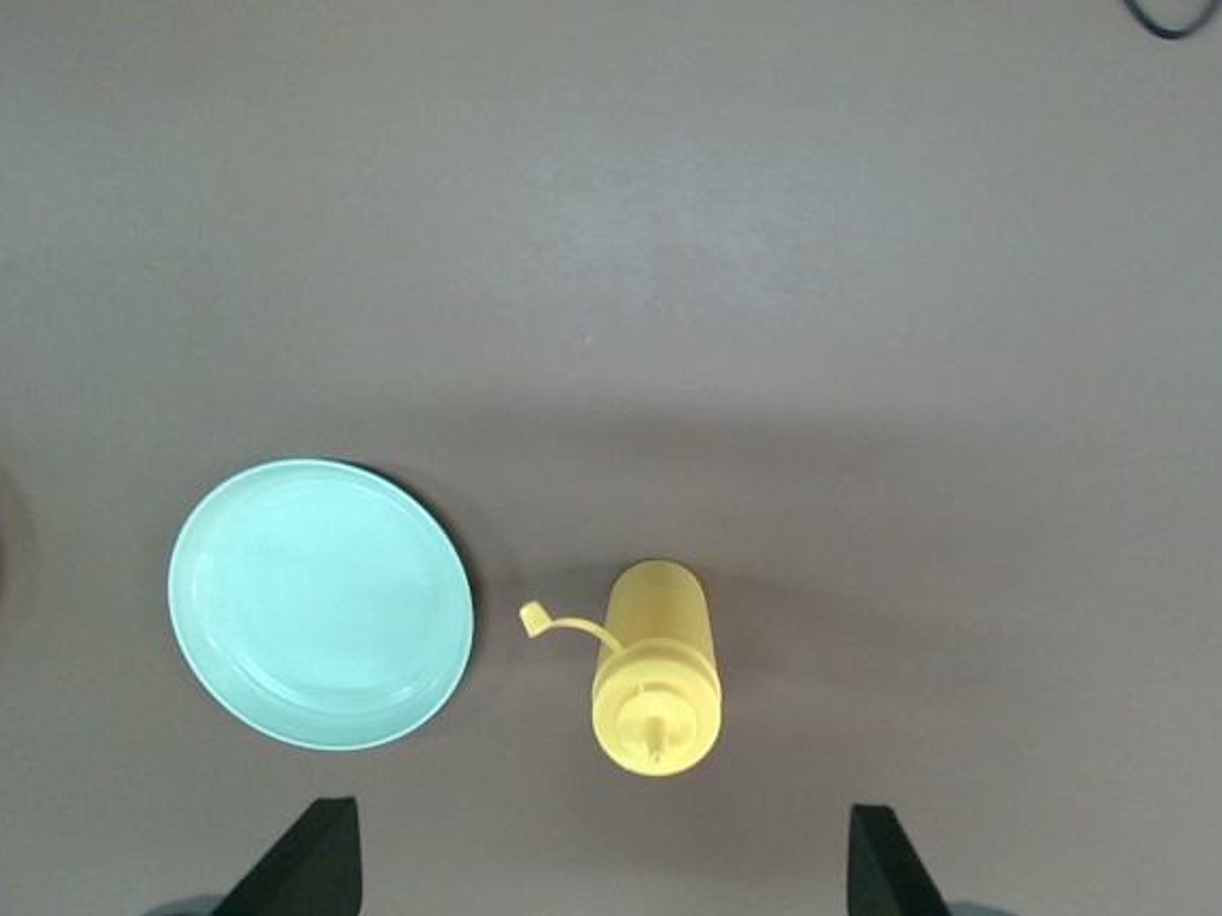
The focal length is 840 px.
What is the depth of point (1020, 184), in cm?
48.5
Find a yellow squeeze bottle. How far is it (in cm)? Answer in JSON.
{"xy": [658, 695], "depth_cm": 38.5}
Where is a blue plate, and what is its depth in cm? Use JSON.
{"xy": [320, 591], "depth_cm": 55.0}
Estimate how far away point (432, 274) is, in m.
0.507
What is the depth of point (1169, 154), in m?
0.479
